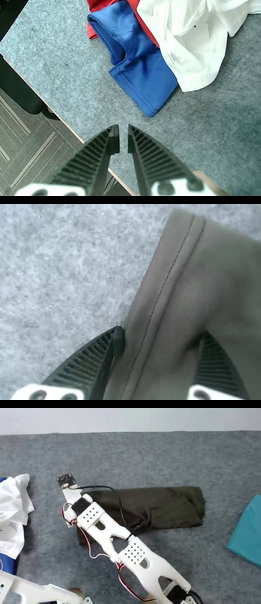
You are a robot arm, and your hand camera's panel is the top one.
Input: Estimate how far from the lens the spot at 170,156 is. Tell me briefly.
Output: Its depth is about 9.5 cm.
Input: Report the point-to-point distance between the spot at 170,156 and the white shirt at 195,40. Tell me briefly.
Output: 18.5 cm or so.
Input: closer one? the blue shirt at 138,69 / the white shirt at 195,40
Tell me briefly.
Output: That's the white shirt.
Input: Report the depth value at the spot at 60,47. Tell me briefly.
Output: The depth is 33.7 cm.
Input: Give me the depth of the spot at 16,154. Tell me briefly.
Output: Roughly 117.3 cm from the viewpoint.
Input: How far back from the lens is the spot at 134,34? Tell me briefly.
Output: Roughly 24.6 cm.
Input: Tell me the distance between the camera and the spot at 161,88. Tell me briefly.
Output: I'd estimate 26.1 cm.
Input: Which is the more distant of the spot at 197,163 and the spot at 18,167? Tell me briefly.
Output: Looks like the spot at 18,167.
